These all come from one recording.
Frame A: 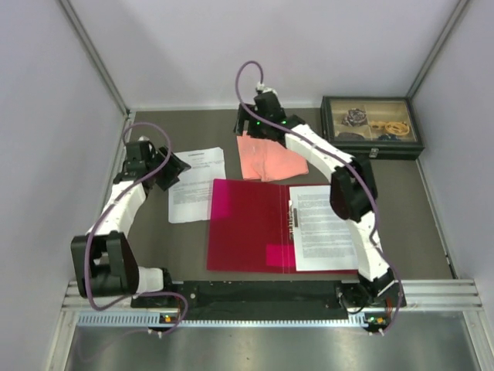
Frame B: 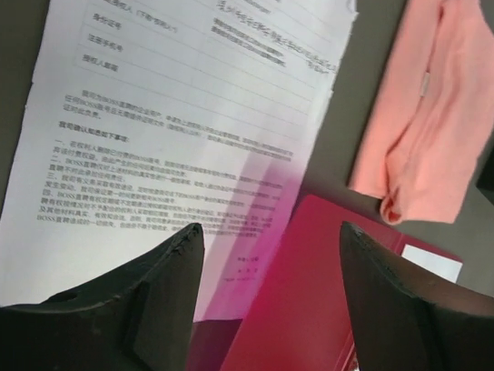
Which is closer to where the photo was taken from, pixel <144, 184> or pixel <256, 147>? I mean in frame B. Pixel <144, 184>
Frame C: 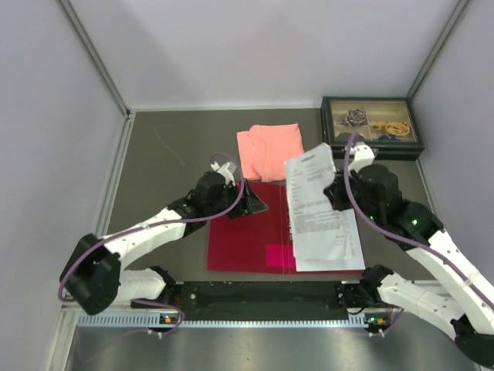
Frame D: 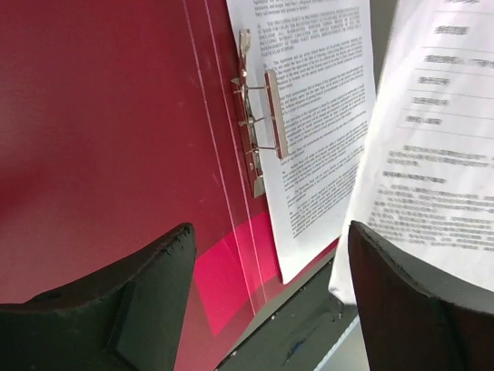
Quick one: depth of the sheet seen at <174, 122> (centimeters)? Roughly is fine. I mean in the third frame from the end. About 23 centimeters
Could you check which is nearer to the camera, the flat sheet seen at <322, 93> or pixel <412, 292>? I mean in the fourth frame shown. Pixel <412, 292>
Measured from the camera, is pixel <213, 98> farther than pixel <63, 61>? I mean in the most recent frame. Yes
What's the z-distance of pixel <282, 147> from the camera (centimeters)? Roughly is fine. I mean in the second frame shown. About 29 centimeters
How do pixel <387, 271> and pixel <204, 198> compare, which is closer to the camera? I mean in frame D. Pixel <387, 271>
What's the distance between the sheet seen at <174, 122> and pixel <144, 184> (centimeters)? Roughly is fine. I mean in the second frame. About 5 centimeters
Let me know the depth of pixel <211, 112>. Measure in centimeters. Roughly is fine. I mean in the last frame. About 26 centimeters
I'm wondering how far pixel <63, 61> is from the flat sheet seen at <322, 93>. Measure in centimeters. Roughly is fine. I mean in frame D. About 24 centimeters
